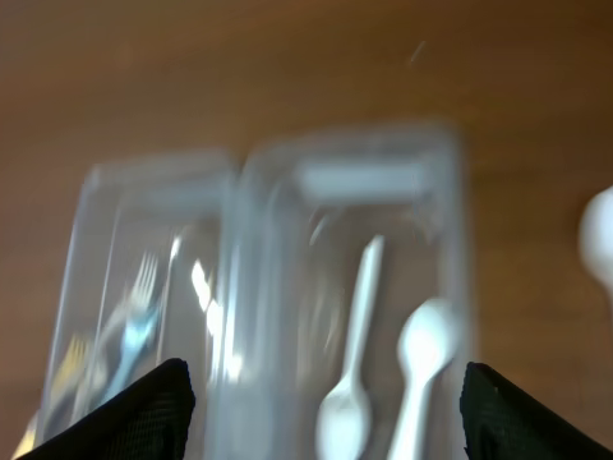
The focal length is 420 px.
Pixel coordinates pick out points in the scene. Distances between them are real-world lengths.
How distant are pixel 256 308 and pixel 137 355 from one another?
0.115 metres

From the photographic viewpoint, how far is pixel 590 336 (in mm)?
246

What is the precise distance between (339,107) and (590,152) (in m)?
0.186

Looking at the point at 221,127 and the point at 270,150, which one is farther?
the point at 221,127

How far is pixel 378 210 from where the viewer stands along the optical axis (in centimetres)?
30.9

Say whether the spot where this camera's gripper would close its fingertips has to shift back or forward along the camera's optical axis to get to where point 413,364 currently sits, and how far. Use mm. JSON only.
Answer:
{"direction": "forward", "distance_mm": 179}

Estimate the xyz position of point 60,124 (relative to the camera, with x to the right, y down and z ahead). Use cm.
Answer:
(-26.2, -11.3, 45.1)

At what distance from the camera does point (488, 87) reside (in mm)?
302

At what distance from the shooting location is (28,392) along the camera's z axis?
0.384 metres

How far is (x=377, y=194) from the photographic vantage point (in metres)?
0.312

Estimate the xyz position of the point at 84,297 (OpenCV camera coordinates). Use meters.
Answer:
(-0.202, 0.061, 0.387)

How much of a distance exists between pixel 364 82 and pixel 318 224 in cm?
12.4

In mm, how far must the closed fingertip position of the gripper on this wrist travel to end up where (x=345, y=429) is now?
203

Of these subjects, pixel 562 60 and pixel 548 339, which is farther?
pixel 562 60

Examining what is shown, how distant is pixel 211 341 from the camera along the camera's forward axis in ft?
1.094

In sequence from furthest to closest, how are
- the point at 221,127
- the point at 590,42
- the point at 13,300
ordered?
the point at 13,300
the point at 221,127
the point at 590,42

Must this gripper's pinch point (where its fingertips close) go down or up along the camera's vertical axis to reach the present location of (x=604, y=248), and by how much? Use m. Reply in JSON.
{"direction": "up", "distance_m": 0.023}

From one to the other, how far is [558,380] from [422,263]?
110 millimetres

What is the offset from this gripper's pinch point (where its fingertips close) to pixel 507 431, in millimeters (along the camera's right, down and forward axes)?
(31, 1, -24)

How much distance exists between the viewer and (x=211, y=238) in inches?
13.98

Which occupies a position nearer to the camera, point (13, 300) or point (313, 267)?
point (313, 267)

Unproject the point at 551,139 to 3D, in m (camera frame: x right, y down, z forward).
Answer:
(0.171, -0.063, 0.279)

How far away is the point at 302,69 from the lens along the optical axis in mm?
361

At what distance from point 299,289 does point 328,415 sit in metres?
0.091

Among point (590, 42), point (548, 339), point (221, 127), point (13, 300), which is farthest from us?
point (13, 300)

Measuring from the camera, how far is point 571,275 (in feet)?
0.844

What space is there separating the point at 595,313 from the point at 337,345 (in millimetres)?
168
